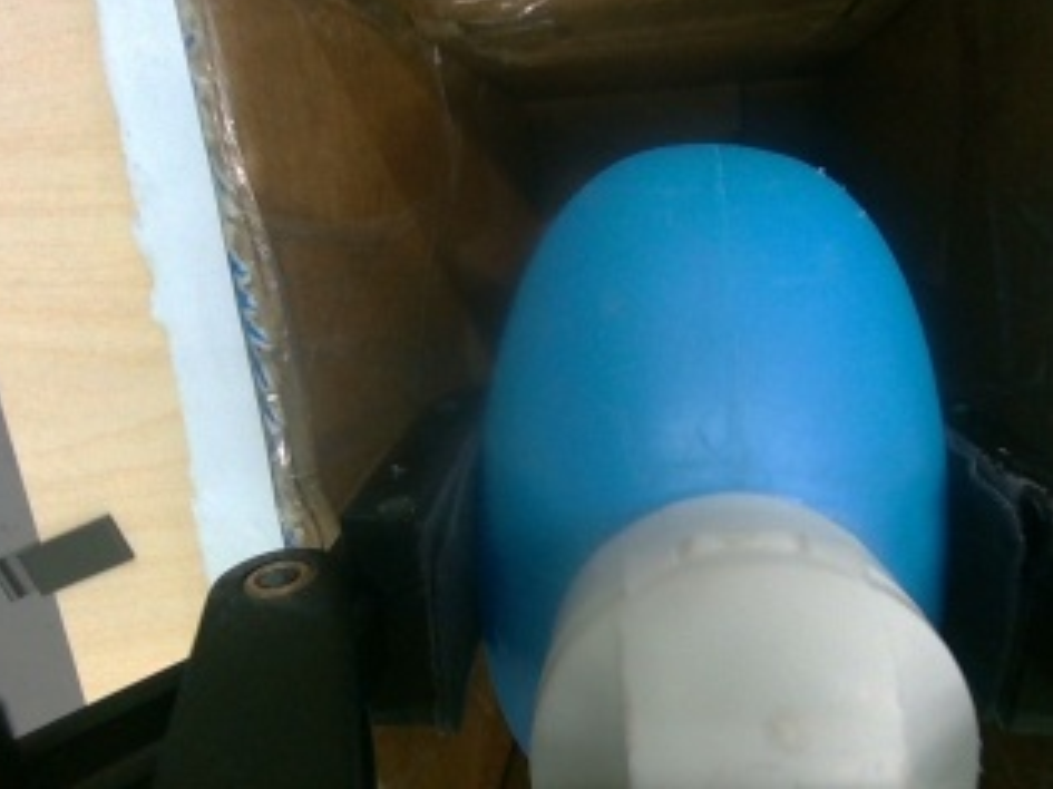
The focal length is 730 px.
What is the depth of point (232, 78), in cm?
7.9
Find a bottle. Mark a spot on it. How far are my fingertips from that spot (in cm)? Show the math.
Where the fingertips would meet: pixel (687, 436), depth ≈ 11.4 cm
Bottle: pixel (717, 436), depth ≈ 7.0 cm
Ahead = object depth - fingertip depth = 7.0 - 11.4 = -4.4 cm
Right of the fingertips ≈ -0.1 cm
Down from the fingertips ≈ -0.3 cm
Straight-line distance = √(ahead² + right² + down²) = √((-4.4)² + (-0.1)² + (-0.3)²) = 4.4 cm
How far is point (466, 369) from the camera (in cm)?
14.5
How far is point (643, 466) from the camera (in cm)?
7.0
